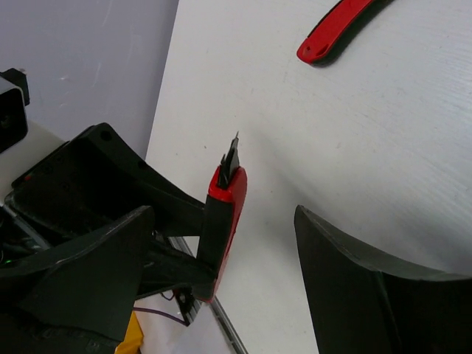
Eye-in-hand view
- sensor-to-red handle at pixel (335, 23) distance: 11 inches.
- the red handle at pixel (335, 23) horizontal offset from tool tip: 4 inches right.
